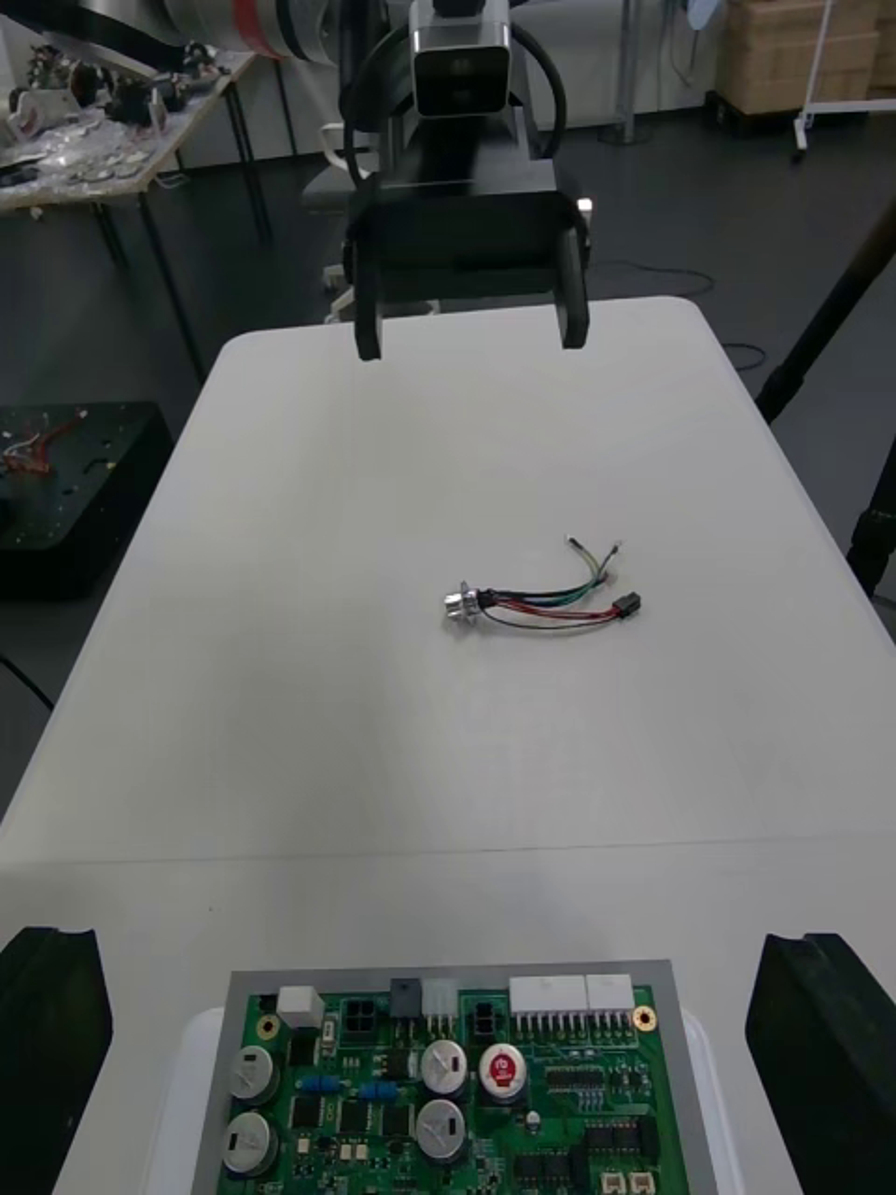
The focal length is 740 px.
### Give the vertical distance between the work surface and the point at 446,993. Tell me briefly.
Its height is 14.8 cm.

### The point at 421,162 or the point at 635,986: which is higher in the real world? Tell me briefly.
The point at 421,162 is higher.

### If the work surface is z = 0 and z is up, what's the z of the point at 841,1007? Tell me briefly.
Its height is 38.3 cm.

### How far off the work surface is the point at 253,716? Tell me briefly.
Its height is 0.0 cm.

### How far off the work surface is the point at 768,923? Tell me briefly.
Its height is 0.0 cm.

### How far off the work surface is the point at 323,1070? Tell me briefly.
Its height is 14.2 cm.

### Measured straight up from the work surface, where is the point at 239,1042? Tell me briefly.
It's 14.3 cm up.

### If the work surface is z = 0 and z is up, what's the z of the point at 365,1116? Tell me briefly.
Its height is 14.4 cm.

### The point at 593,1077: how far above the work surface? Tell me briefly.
Its height is 14.3 cm.

